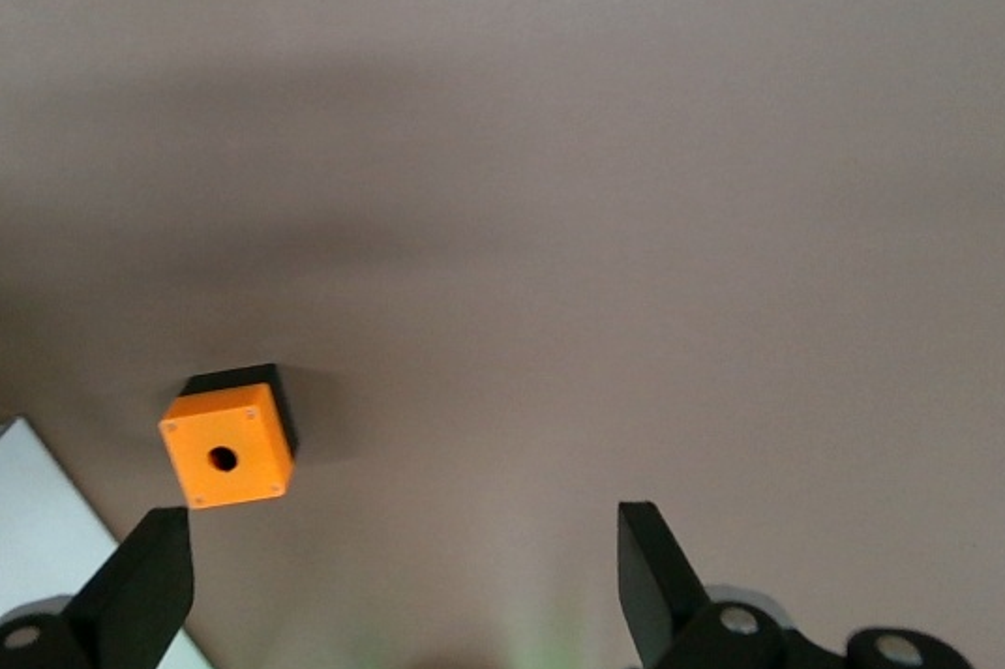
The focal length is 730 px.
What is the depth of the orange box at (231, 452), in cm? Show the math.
True size ≈ 9.6 cm
Endpoints: (217, 374), (240, 501)
Size in the image = sqrt((240 - 217)^2 + (501 - 374)^2) = 129 px
Distance = focal length * true size / size in the image = 730 * 9.6 / 129 = 54.3 cm
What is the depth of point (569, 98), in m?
0.492
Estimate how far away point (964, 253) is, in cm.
53.0
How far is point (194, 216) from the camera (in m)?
0.519
